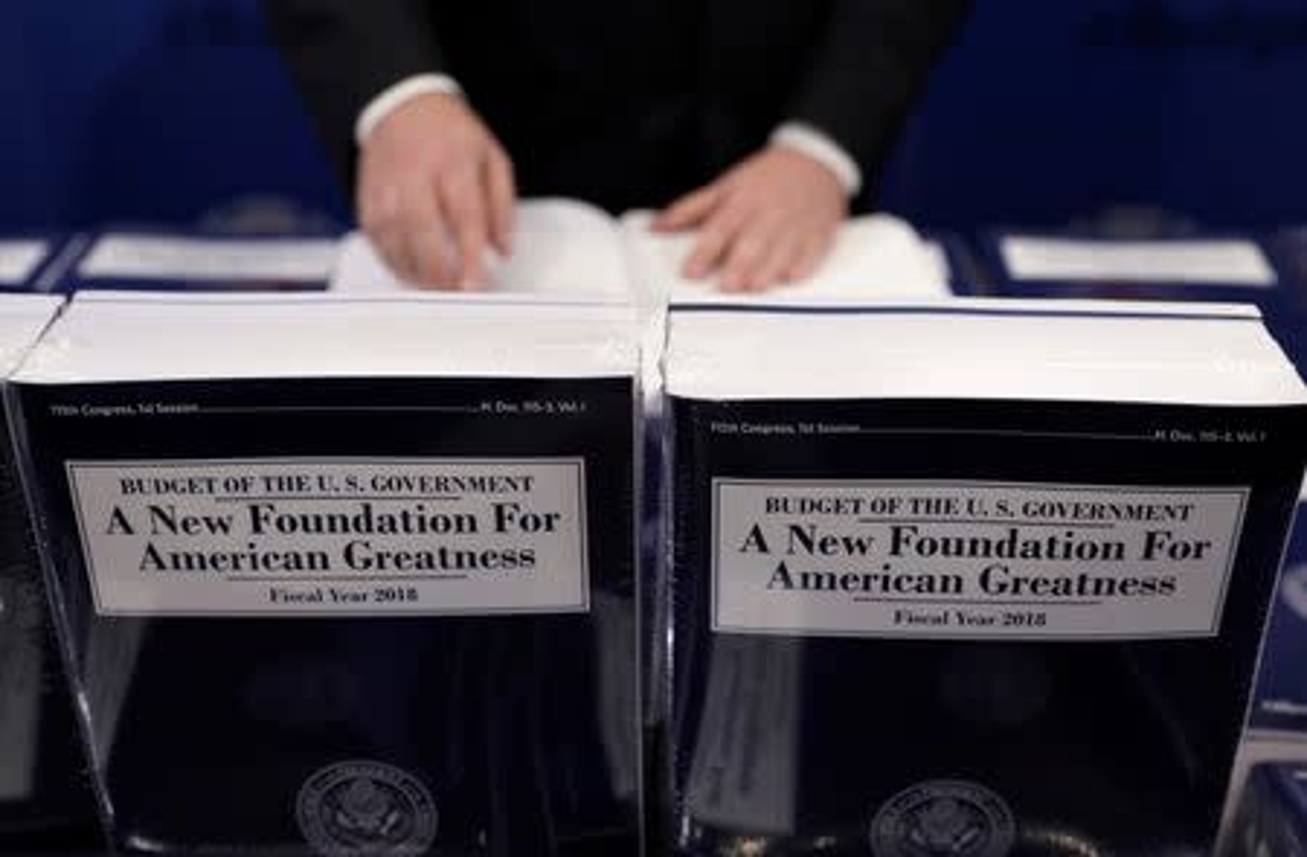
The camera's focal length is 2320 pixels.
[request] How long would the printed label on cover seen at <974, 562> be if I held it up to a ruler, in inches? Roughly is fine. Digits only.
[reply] 8
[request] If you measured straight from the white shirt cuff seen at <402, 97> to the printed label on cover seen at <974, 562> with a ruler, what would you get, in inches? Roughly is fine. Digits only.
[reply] 25
